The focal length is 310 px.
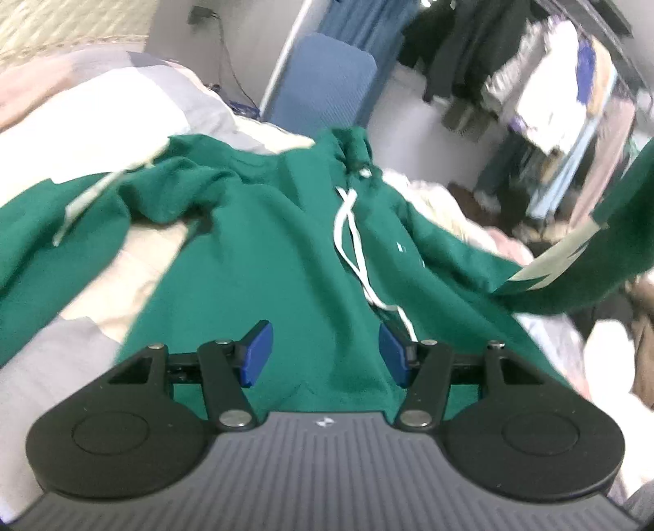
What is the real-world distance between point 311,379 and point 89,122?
455 mm

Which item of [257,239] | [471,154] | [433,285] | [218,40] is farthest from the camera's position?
[471,154]

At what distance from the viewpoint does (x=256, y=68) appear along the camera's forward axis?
45.33 inches

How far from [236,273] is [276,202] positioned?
138 millimetres

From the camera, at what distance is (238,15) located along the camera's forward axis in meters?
0.989

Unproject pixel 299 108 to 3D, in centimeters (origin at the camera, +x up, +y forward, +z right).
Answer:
(67.4, 126.9, -12.2)

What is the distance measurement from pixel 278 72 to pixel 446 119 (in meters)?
1.305

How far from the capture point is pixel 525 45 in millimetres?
1114

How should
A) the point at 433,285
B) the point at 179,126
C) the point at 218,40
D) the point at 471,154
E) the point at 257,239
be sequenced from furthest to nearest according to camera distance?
the point at 471,154 > the point at 218,40 > the point at 179,126 > the point at 433,285 > the point at 257,239

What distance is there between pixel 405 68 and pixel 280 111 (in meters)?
1.175

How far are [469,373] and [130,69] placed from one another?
66.2 cm

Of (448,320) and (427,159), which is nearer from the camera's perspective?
(448,320)

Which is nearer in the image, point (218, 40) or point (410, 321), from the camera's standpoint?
point (410, 321)

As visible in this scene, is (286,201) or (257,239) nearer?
(257,239)

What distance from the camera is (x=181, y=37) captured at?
929 mm

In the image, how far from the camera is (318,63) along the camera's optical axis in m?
1.165

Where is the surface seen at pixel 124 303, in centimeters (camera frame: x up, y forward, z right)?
(-4.3, 23.2, -18.5)

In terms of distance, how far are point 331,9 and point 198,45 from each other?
1.003 m

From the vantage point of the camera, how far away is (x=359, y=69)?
3.866 ft

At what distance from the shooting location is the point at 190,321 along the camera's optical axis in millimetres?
235

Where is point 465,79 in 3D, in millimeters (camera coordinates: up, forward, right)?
(804, 1110, 633)

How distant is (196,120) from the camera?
517mm

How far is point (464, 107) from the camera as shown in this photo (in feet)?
5.764
